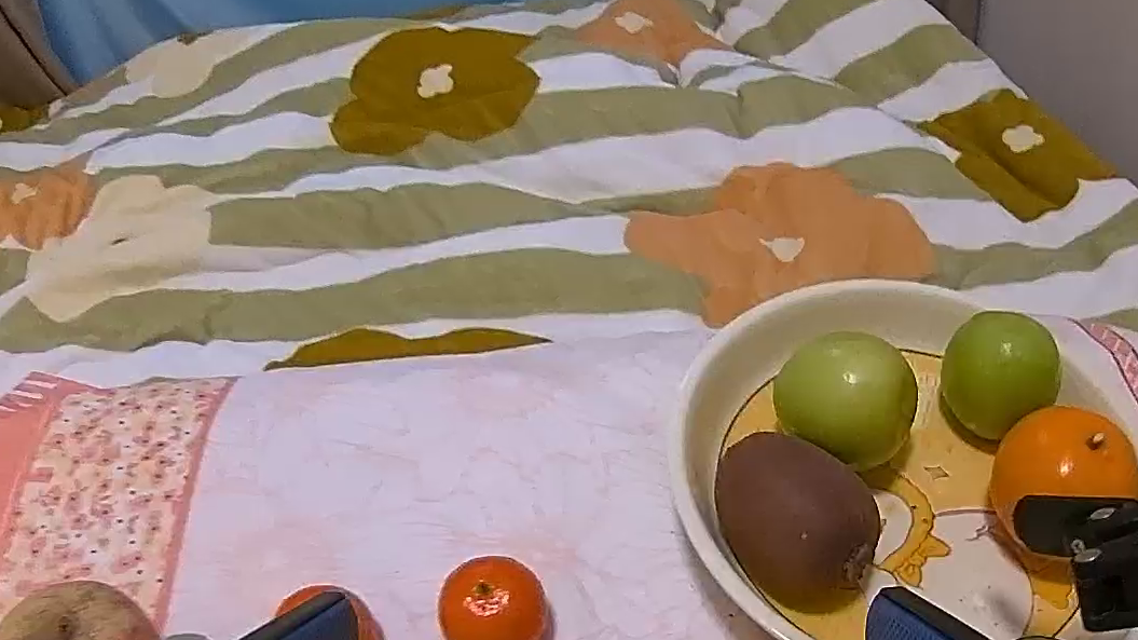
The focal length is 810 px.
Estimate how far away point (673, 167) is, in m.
0.769
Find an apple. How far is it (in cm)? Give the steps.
Location: (844, 394)
Opposite edges: (787, 360), (909, 426)
Apparent size = sqrt((909 - 787)^2 + (426 - 360)^2) = 139 px
Actual size: about 5.2 cm
Depth = focal length * actual size / apparent size = 810 * 5.2 / 139 = 30.3 cm
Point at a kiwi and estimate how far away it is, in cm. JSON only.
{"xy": [796, 516], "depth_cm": 25.8}
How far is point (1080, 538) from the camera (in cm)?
18.4
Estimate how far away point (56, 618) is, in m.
0.213
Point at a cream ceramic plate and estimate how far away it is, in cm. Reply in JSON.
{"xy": [940, 545], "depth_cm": 28.6}
